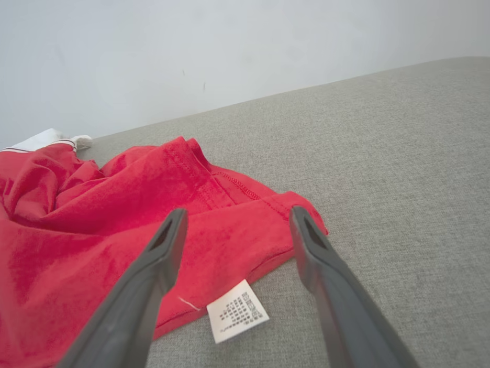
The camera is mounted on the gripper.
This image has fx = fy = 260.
Input: Is the small white tag @ (236, 311) more than 7 cm in width?
Output: Nope
Input: If you measured from the camera, would the red hem @ (247, 236) or the small white tag @ (236, 311) be closer?
Output: The small white tag sits closer.
